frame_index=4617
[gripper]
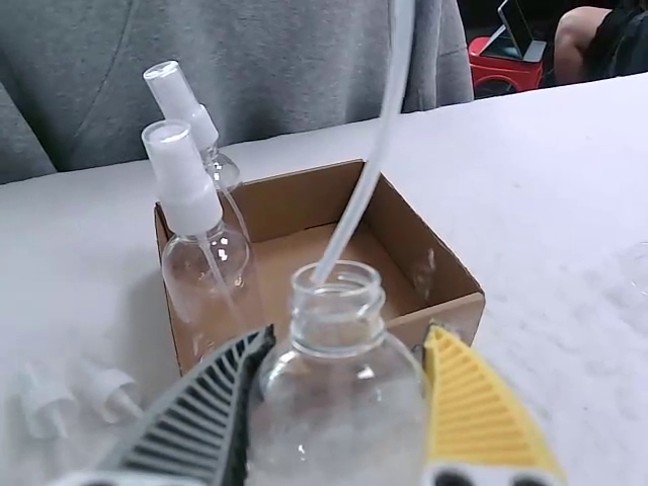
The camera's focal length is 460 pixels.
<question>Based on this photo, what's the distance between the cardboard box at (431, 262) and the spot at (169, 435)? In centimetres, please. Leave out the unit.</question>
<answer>23.8</answer>
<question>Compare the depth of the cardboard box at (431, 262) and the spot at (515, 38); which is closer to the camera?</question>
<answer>cardboard box at (431, 262)</answer>
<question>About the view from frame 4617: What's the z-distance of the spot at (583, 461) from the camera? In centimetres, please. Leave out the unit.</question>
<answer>22.3</answer>
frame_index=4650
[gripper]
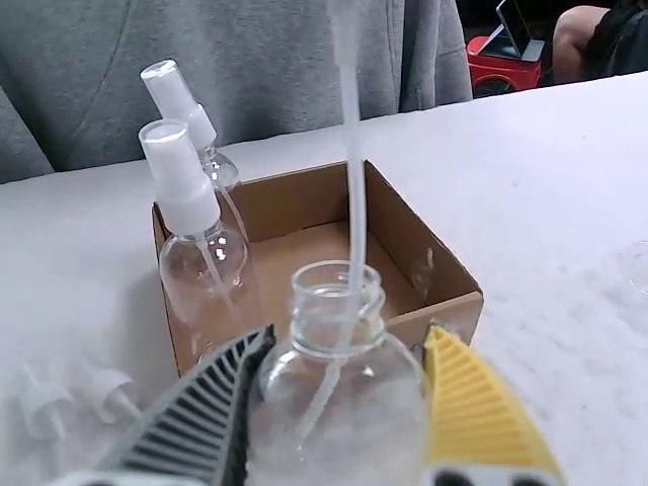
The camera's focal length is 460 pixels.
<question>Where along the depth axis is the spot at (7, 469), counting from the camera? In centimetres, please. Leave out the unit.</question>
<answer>23.7</answer>
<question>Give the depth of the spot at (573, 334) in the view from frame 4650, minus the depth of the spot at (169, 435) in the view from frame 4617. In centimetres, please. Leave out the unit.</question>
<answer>20.0</answer>
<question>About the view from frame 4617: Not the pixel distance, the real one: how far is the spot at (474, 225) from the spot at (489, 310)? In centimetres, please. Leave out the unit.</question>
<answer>9.4</answer>
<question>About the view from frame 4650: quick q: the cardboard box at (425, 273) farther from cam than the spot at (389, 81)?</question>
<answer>No.</answer>
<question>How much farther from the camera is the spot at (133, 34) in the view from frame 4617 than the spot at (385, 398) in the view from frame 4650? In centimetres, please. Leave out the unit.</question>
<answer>29.3</answer>
